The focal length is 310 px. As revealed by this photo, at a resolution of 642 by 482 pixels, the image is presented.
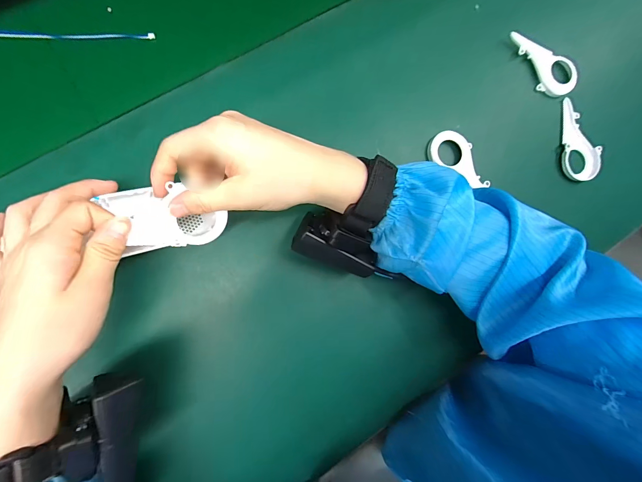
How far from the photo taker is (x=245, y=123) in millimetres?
202

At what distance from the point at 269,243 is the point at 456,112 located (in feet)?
0.830

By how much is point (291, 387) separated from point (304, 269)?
12.0 cm

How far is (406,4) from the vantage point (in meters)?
0.341

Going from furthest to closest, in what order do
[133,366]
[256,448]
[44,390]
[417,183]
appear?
[256,448] > [133,366] > [417,183] > [44,390]

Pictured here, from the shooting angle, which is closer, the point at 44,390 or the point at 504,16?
the point at 44,390

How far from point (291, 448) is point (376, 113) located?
35.4 cm

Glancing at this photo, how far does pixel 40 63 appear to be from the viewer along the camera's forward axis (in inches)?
11.02

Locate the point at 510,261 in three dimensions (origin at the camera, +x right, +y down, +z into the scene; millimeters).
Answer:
(148, 16, 253)

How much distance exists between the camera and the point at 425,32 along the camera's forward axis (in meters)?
0.350

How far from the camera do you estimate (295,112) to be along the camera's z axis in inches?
12.89

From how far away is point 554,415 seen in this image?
227 millimetres

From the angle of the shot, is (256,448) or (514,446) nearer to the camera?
(514,446)

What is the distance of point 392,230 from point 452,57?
245 mm

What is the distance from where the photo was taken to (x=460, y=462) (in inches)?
9.03

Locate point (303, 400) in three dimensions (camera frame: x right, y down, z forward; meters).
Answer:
(-0.019, 0.160, 0.315)

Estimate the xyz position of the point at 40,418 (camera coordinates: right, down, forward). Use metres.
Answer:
(-0.162, 0.103, 0.174)

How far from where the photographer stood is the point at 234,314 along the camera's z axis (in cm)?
30.1

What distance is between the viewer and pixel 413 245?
23.7cm

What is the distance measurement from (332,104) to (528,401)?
1.047 ft

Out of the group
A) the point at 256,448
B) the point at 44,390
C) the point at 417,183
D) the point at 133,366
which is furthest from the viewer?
the point at 256,448

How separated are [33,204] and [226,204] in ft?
0.434
